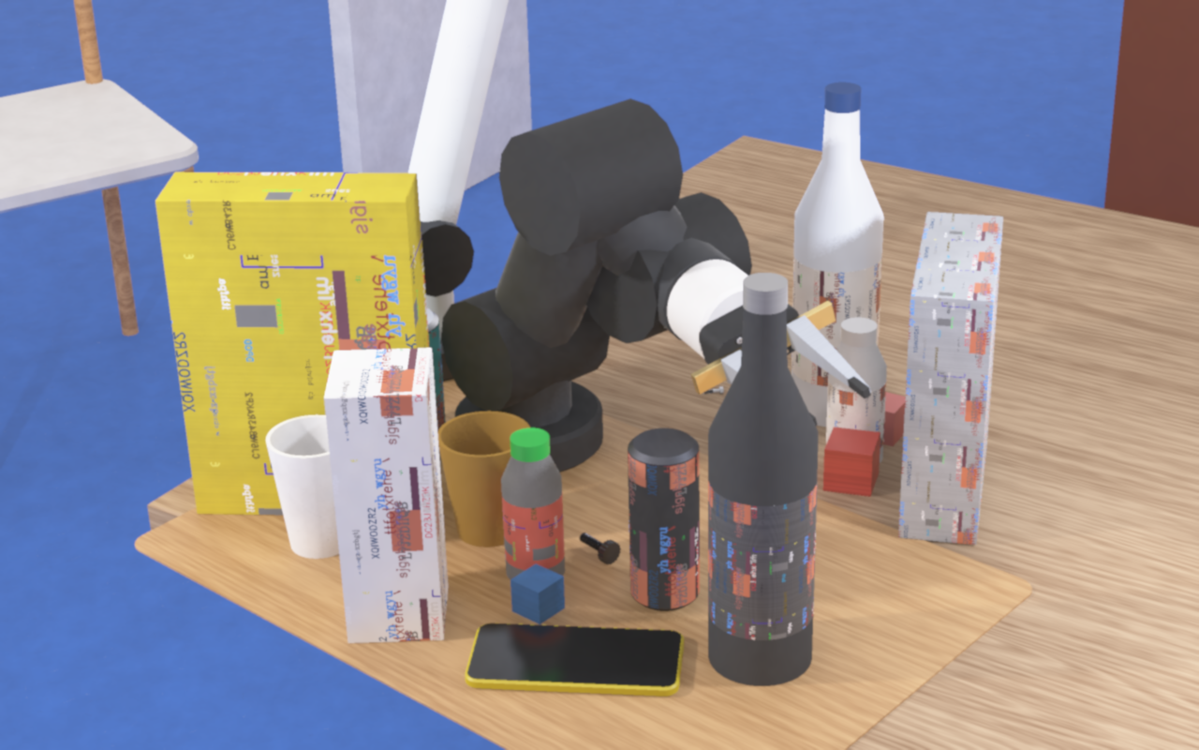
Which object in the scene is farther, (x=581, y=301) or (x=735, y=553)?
(x=581, y=301)

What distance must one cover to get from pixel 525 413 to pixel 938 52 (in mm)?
3302

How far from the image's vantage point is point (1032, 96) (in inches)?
178.56

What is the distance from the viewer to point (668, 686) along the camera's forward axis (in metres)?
1.452

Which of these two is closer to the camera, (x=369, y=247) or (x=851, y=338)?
(x=369, y=247)

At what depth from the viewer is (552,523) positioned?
1566 mm

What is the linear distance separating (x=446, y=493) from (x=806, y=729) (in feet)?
1.409

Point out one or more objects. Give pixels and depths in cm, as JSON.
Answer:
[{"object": "bottle", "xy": [532, 505], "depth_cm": 155.2}, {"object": "cup", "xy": [478, 472], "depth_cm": 159.6}]

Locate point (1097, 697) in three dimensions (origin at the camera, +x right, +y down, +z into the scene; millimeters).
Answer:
(352, 228, 1444)

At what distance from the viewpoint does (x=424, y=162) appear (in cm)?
183.0

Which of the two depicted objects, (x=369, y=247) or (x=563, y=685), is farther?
(x=369, y=247)

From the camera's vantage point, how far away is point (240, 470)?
1672mm

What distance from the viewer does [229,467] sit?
5.485 ft

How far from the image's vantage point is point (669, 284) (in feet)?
5.261

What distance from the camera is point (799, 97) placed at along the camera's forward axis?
14.966 feet

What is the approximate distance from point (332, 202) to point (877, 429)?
502 millimetres

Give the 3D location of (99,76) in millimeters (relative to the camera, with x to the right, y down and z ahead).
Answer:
(-820, -490, 3352)

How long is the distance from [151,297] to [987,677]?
2.510 meters
